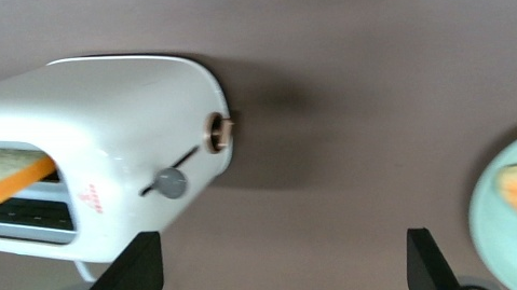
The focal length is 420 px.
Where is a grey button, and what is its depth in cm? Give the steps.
Position in the image: (172, 183)
Opposite edges: (157, 175), (185, 189)
Size in pixels = sqrt((185 - 157)^2 + (189 - 175)^2) = 31 px
Real size ≈ 2.2 cm
Distance from the camera = focal length * real size / size in pixels = 420 * 2.2 / 31 = 29.8 cm
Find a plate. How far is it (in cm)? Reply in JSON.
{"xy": [503, 254], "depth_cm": 38.8}
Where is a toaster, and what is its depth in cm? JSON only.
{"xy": [104, 136], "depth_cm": 27.8}
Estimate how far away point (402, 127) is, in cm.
38.8
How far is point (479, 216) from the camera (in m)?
0.379
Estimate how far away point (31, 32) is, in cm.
46.6
